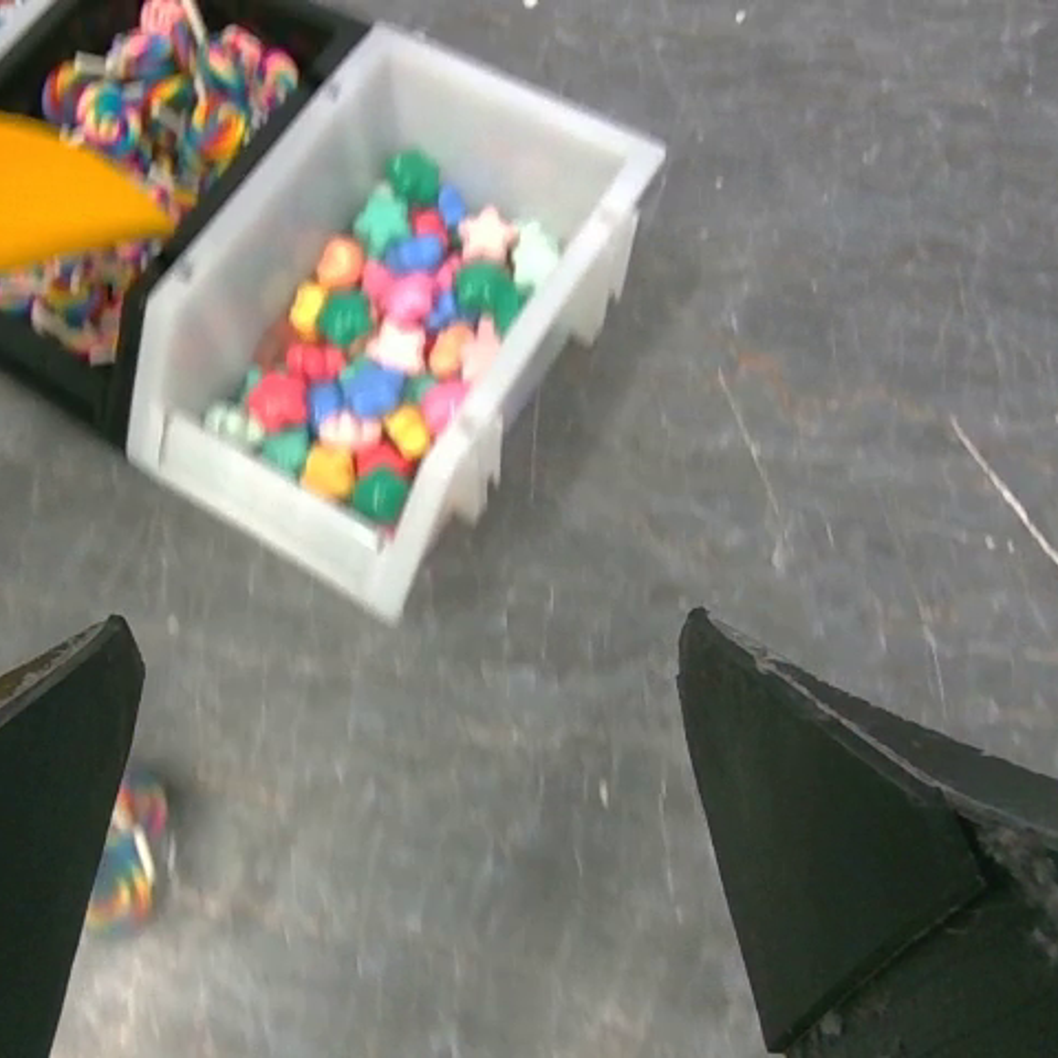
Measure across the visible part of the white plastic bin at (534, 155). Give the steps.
True size ≈ 18.7 cm
Edges: (238, 525), (521, 82)
Size in pixels = √((521 - 238)² + (525 - 82)²) = 526 px
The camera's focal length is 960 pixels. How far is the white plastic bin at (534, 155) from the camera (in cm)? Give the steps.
Depth = focal length × true size / size in pixels = 960 × 18.7 / 526 = 34.1 cm
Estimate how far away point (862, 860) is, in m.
0.088
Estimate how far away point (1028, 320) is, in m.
0.376
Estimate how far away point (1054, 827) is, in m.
0.069
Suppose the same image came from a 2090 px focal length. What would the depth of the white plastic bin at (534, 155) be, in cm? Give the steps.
Depth = focal length × true size / size in pixels = 2090 × 18.7 / 526 = 74.3 cm
